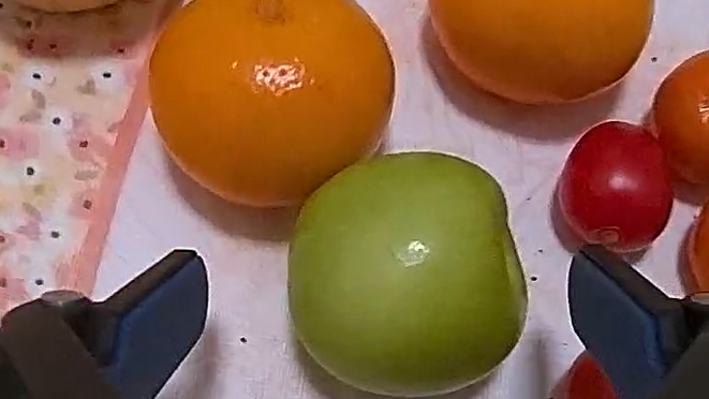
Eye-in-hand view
The breadth of the green apple at pixel (402, 259) is about 0.048 meters.
From the lens, the green apple at pixel (402, 259) is about 0.152 meters away.
